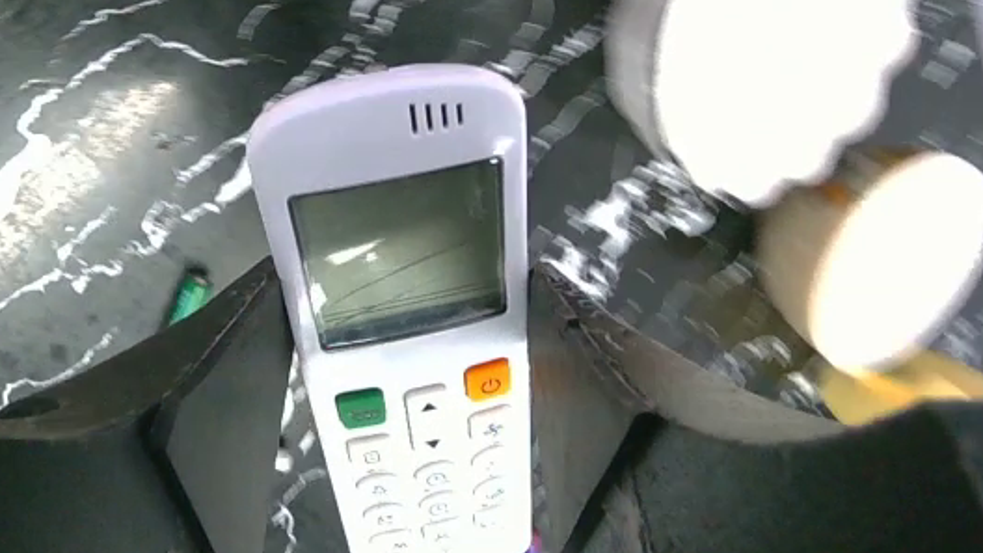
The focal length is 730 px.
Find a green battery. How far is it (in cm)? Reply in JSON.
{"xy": [188, 287], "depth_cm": 26.7}
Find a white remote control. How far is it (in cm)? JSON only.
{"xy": [388, 175], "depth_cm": 11.9}
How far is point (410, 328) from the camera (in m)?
0.136
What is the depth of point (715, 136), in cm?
29.4
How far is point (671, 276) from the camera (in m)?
0.377
